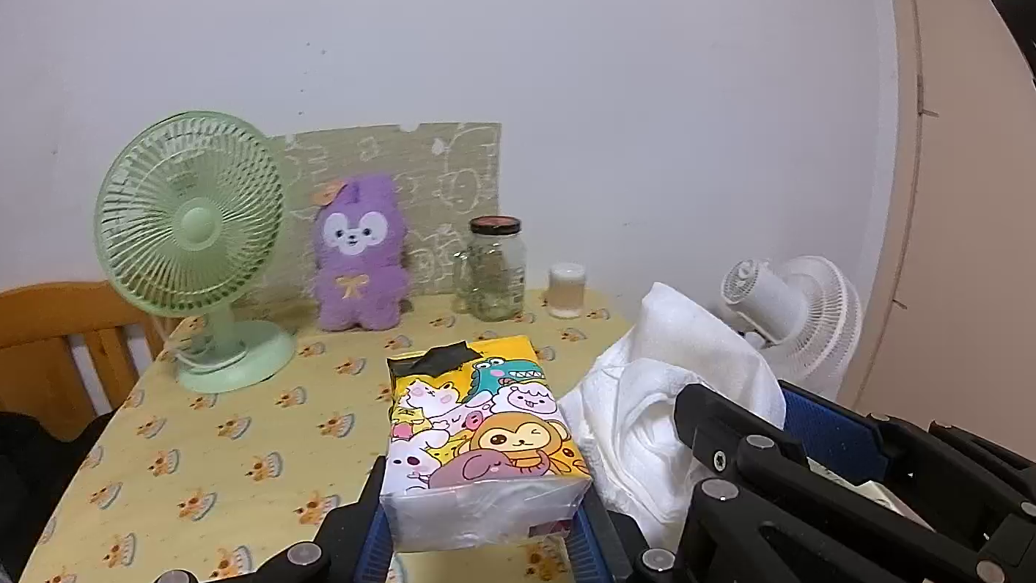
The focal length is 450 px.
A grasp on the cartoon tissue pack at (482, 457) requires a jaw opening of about 4.5 centimeters.
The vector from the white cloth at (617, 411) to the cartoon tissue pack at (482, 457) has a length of 4.6 centimeters.
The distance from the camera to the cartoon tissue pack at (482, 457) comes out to 10.2 centimeters.
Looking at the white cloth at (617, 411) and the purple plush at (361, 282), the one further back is the purple plush.
